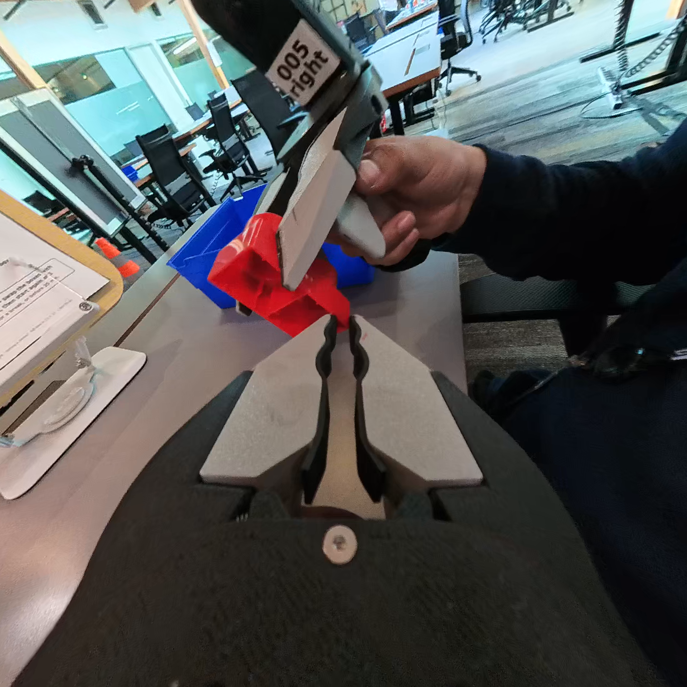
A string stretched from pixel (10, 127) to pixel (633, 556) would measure 1.203m.
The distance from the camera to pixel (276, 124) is 2.073m.
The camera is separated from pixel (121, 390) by 0.426m.
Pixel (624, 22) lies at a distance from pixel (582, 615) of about 3.947m.
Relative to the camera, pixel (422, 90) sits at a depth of 1.605m.
